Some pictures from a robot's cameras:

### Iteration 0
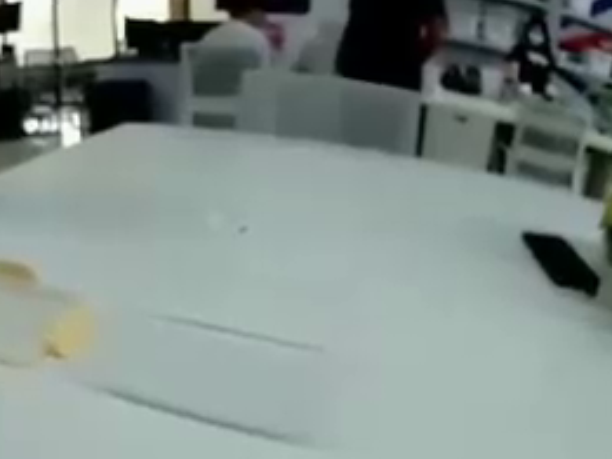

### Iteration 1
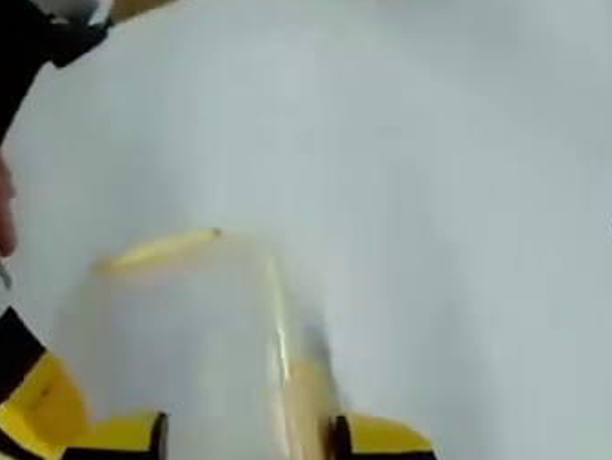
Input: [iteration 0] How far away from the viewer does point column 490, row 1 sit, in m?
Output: 4.95m
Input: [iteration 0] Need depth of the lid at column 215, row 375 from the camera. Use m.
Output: 0.35m
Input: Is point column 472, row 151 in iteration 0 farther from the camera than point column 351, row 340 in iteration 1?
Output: yes
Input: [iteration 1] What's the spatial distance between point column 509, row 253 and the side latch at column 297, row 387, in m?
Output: 0.14m
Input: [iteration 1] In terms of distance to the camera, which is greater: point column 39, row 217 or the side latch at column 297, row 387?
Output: point column 39, row 217
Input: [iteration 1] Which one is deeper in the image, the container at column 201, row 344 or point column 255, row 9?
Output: point column 255, row 9
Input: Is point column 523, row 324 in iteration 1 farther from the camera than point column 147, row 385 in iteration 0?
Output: no
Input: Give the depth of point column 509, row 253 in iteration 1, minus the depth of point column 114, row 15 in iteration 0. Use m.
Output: -5.11m
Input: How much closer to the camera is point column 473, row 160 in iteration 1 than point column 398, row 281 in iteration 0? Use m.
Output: 0.31m
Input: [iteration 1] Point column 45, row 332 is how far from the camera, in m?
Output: 0.22m
